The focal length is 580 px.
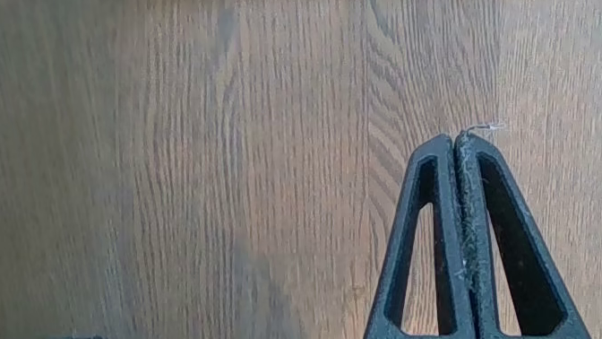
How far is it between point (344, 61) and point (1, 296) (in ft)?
1.395

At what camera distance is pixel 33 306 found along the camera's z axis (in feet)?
2.117

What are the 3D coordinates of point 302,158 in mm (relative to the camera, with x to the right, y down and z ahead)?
(3, -10, 572)

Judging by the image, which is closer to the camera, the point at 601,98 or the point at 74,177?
the point at 601,98

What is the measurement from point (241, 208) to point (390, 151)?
15.8 cm

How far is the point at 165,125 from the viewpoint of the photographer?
23.47 inches

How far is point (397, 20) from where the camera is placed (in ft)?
1.766

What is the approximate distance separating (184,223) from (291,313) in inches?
5.46

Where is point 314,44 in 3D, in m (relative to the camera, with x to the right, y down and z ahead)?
(0.015, -0.118, 0.557)

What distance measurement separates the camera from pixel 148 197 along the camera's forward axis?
0.608 metres

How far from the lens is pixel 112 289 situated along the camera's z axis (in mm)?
626

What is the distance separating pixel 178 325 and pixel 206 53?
0.274 metres

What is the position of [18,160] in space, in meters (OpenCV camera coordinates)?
(-0.274, -0.009, 0.630)

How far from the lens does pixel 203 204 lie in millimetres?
597

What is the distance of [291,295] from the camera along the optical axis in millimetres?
588

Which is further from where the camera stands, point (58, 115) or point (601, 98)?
point (58, 115)

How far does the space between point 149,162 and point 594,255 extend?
0.446 meters

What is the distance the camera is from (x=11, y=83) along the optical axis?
0.622m

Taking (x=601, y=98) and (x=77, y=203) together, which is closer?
(x=601, y=98)

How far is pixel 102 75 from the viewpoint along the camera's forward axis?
603 mm

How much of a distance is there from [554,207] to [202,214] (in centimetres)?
34.7
